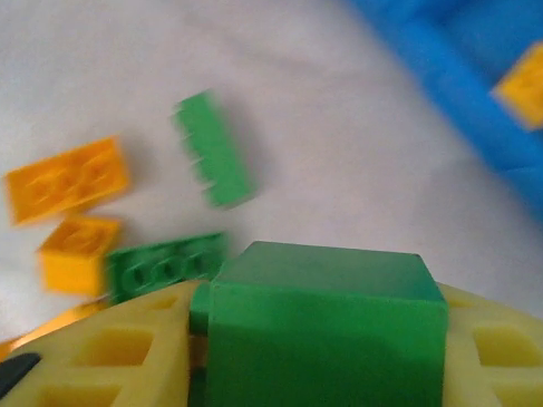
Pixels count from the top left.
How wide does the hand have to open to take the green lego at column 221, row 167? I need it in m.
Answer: 0.022 metres
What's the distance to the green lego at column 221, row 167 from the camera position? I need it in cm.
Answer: 24.0 centimetres
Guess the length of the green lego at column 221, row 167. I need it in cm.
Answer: 6.5 centimetres
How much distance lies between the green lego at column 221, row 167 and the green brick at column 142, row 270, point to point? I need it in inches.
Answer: 2.7 inches
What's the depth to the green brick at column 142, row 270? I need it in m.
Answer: 0.235 metres
